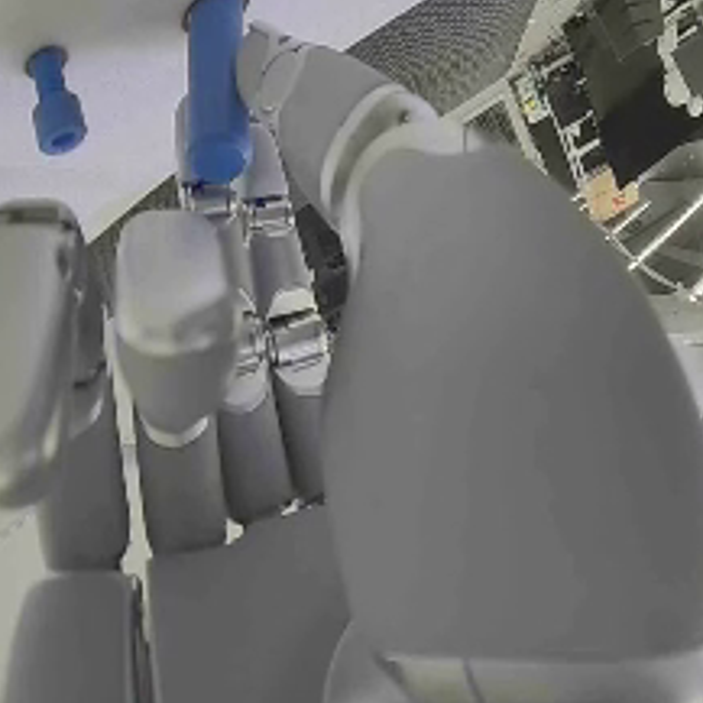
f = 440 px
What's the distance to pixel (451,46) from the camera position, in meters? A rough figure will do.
0.28 meters.

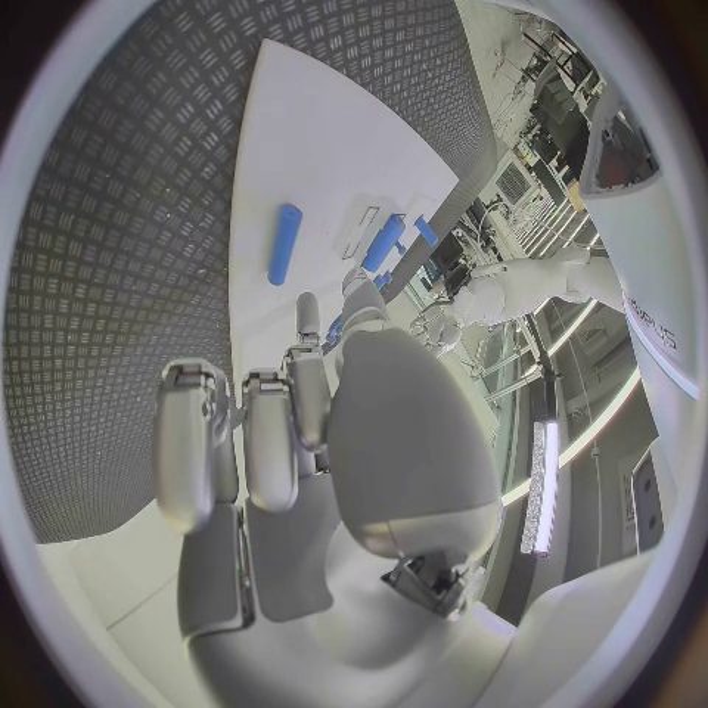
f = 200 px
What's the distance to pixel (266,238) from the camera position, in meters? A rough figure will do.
0.12 meters.

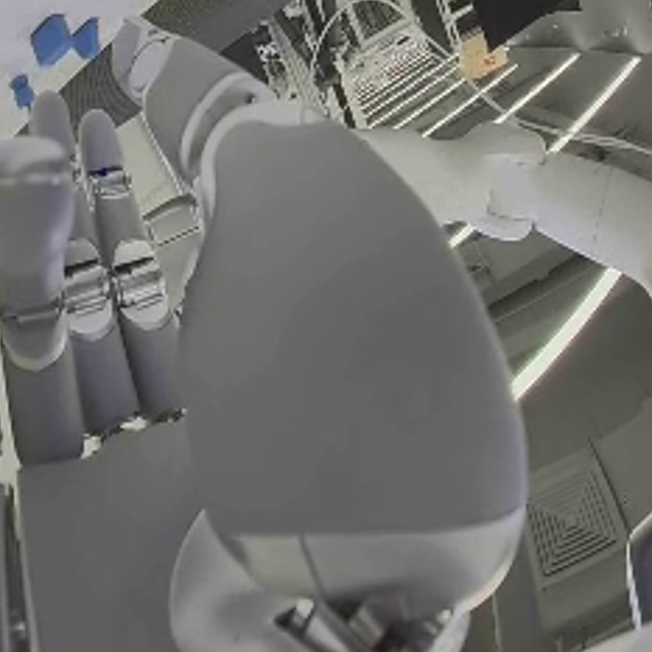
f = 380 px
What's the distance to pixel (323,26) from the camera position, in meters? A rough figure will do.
0.68 meters.

